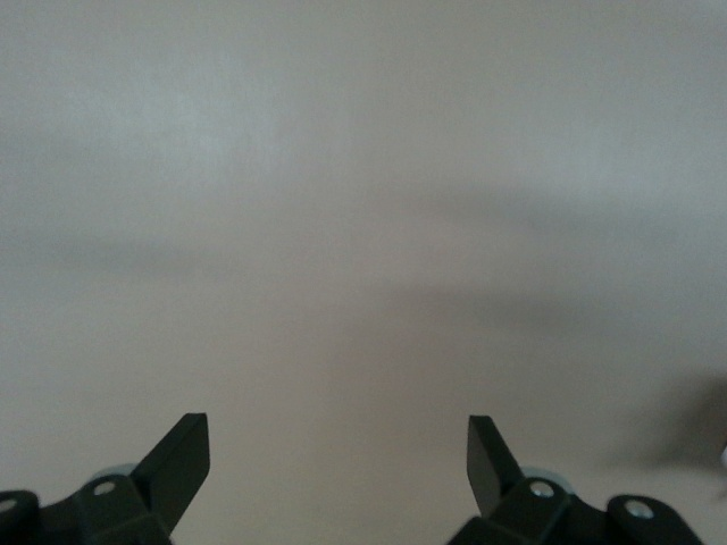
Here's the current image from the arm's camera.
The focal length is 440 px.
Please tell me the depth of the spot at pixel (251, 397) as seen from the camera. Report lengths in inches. 18.4 inches
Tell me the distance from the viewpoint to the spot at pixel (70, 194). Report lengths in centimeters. 42.0 centimeters
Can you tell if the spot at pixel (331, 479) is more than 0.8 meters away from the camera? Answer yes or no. no
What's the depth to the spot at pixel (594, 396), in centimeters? 46.2 centimeters
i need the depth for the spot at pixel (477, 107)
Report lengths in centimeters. 39.9 centimeters
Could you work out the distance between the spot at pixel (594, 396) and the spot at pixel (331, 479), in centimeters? 29.9 centimeters
